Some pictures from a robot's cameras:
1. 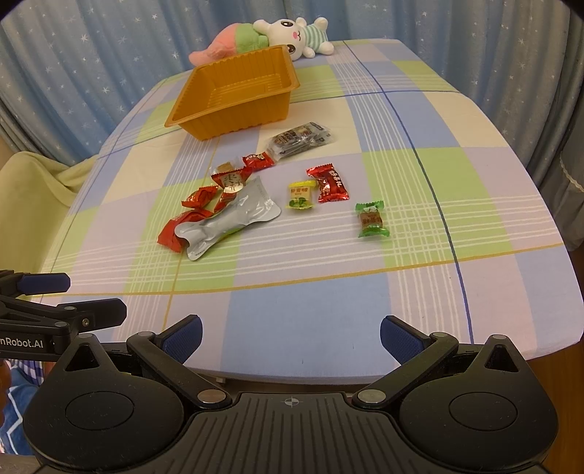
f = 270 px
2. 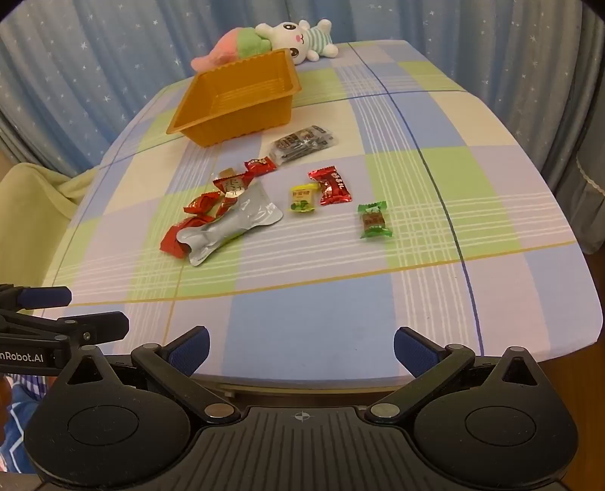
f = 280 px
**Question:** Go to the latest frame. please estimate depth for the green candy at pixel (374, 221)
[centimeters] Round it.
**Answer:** 26 cm

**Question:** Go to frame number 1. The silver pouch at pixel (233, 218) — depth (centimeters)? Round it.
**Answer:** 28 cm

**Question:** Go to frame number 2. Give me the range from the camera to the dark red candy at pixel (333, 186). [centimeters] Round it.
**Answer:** 30 cm

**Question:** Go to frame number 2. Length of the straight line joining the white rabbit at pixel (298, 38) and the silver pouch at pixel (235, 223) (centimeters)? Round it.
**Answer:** 54 cm

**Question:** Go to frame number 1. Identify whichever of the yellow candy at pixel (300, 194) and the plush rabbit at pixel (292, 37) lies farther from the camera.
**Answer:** the plush rabbit

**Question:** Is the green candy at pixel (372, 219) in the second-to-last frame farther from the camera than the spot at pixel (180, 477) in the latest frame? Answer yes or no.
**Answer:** yes

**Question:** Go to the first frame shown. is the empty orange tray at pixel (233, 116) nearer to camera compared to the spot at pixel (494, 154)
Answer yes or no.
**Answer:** no

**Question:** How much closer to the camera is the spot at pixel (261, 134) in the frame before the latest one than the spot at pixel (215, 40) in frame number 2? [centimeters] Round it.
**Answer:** 29 cm

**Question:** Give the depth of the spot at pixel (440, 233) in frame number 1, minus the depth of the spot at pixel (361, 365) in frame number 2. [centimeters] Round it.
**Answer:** 4 cm

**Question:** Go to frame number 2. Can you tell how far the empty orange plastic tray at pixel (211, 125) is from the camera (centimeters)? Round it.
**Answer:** 38 cm

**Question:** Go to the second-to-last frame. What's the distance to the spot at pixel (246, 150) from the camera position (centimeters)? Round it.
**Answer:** 38 cm

